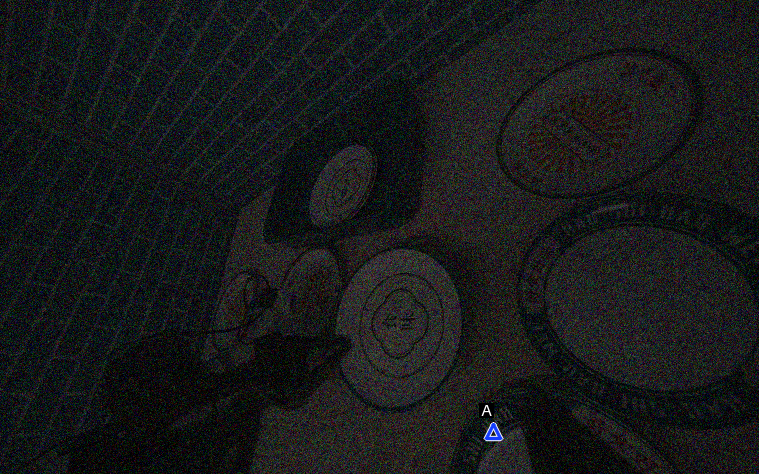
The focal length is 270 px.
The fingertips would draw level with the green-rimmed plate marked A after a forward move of 9.1 cm.
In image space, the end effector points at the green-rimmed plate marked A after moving down.
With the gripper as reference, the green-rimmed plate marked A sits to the right.
